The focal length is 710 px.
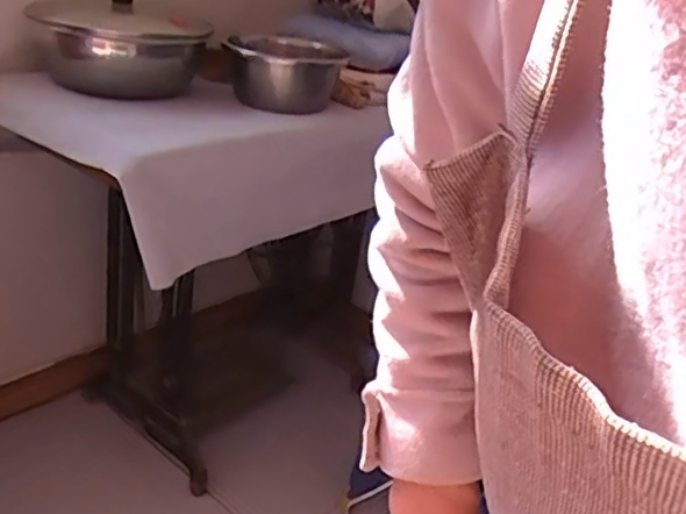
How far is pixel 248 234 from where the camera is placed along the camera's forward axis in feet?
3.565

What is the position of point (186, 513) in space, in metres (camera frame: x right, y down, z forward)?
(-0.308, 0.504, 1.395)

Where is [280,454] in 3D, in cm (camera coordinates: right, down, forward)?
(-13.6, 43.2, 155.3)

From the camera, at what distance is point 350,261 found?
1.794 metres

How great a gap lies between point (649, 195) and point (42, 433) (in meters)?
1.596

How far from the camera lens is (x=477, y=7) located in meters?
0.263

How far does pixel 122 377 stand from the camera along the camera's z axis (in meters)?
1.548

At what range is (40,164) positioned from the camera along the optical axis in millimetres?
1511

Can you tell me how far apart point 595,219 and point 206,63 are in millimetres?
1170

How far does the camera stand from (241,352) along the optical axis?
175.2 centimetres

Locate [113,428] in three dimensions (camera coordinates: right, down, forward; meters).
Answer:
(-0.511, 0.381, 1.578)

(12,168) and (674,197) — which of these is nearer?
(674,197)

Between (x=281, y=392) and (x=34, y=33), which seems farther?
(x=281, y=392)

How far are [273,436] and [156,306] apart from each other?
0.390 meters

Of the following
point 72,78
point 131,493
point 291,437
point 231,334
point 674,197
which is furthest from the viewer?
point 231,334

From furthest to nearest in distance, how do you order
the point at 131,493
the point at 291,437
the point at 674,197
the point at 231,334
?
the point at 231,334
the point at 291,437
the point at 131,493
the point at 674,197

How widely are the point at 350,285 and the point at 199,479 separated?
2.062 feet

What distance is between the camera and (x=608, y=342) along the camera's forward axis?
0.645 feet

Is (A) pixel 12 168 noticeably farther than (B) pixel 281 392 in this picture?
No

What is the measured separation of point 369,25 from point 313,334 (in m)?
0.772

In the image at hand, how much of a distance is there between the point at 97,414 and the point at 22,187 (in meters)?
0.529

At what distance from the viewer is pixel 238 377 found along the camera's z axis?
5.587ft

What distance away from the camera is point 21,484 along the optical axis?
140.2 centimetres
